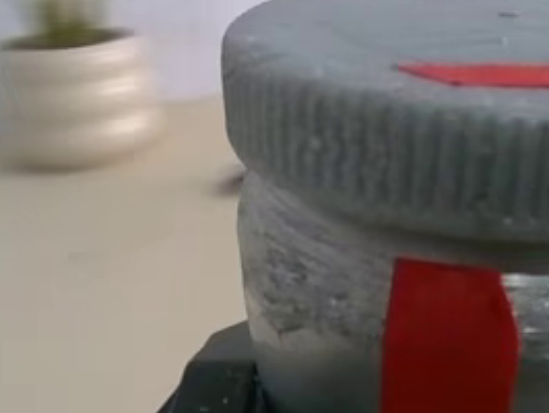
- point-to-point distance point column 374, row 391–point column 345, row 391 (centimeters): 0.3
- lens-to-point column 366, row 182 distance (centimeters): 5.8
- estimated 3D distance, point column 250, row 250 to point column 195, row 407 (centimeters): 1.5
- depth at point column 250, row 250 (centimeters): 7.1
